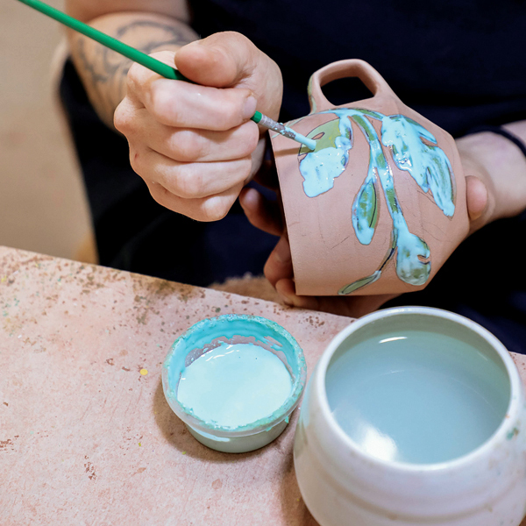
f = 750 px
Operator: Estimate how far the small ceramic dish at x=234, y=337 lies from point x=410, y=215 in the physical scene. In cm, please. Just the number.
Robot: 10.4
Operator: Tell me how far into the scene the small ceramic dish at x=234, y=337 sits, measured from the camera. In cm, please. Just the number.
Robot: 37.0
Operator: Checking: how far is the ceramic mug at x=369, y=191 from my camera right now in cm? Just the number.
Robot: 36.0
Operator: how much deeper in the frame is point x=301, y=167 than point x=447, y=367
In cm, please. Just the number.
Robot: 5.8
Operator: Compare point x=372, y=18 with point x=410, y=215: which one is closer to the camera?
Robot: point x=410, y=215
